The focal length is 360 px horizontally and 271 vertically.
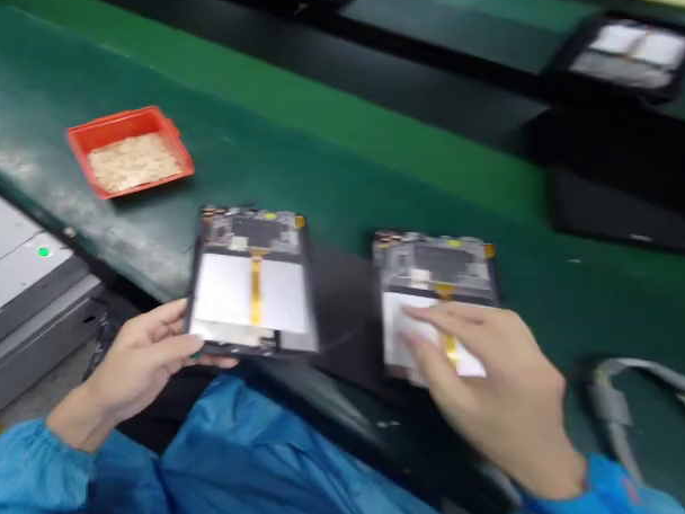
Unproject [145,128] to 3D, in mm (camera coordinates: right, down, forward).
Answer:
(-233, -218, 393)

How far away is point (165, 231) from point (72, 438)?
274mm

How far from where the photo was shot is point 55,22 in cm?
44.1

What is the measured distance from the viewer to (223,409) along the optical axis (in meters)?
0.510

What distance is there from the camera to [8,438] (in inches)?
9.54

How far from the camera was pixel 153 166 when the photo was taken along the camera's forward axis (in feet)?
1.336

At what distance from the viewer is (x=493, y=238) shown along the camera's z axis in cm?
51.7

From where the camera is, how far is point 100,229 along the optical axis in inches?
14.96

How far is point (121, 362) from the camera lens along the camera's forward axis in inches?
10.40

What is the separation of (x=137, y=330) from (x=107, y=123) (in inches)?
13.01

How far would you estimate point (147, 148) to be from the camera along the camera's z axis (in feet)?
1.350

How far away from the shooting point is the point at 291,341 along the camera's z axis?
349mm

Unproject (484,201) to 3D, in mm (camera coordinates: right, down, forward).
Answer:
(152, -90, 527)

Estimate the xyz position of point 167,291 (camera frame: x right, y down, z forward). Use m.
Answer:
(-0.177, 0.057, 0.371)

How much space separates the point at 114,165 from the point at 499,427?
46.7 cm

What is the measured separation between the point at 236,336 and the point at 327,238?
18.8 centimetres
